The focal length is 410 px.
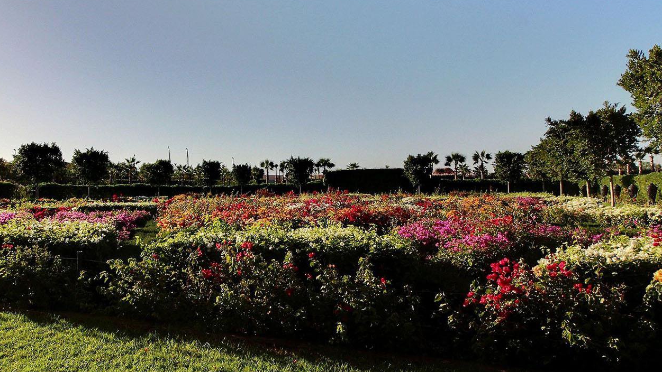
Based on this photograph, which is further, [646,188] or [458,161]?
[458,161]

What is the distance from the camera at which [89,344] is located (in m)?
3.76

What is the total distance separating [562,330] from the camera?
12.0ft

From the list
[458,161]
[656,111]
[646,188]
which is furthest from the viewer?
[458,161]

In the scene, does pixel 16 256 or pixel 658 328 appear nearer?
pixel 658 328

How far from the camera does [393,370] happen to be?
359cm

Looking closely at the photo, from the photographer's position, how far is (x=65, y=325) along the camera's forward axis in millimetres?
4216

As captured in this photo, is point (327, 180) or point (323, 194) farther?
point (327, 180)

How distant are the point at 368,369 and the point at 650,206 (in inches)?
610

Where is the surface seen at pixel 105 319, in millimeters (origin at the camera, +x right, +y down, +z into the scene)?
(-2569, 1523, 4468)

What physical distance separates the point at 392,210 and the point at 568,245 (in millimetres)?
4919

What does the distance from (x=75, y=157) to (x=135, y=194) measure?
530cm

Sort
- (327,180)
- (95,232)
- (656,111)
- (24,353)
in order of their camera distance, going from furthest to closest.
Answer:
1. (327,180)
2. (656,111)
3. (95,232)
4. (24,353)

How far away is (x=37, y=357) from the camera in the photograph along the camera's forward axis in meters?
3.43

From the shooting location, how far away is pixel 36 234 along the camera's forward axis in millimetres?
5615

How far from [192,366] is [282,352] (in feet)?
2.70

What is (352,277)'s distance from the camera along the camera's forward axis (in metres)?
4.68

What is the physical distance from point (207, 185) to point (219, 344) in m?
34.7

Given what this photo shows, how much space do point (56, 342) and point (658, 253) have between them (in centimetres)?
553

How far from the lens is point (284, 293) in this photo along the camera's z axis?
4.21 meters

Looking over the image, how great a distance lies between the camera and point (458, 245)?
5.55 meters

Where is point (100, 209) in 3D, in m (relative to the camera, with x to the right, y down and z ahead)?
(-8.08, 0.83, 13.59)

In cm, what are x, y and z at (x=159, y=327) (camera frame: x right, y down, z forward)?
(-186, 152, 430)
